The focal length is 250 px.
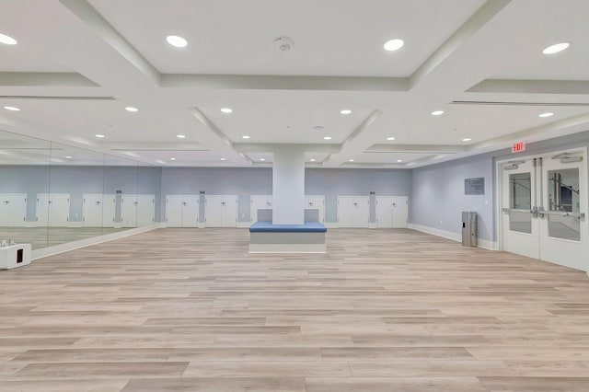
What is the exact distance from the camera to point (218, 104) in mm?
3527

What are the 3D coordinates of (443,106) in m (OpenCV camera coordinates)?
(2.13, -1.29, 3.65)

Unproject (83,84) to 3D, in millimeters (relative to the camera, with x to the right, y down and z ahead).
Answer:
(-2505, -1326, 3018)

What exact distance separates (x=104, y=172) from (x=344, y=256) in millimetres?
8139

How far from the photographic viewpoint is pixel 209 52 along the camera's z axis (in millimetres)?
2580

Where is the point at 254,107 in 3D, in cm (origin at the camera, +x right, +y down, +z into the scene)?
(-57, -126, 362)

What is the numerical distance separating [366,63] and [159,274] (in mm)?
4492

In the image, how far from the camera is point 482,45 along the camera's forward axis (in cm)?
209

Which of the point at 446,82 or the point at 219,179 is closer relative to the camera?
the point at 446,82

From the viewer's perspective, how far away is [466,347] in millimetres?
2268

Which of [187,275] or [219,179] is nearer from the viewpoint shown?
[187,275]

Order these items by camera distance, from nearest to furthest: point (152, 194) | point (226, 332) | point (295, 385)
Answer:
point (295, 385)
point (226, 332)
point (152, 194)

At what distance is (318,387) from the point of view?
1.77 metres

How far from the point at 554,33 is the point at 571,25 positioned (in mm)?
100

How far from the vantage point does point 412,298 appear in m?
3.39

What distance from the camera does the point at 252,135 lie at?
237 inches

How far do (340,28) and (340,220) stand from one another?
997 centimetres

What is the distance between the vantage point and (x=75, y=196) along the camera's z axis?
7.86 metres

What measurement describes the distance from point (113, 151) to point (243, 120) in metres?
5.40

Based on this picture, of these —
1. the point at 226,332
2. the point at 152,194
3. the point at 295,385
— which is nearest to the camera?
the point at 295,385

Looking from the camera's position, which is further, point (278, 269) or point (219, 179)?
point (219, 179)

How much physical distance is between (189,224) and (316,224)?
6.83m

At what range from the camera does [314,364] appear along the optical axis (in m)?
2.02
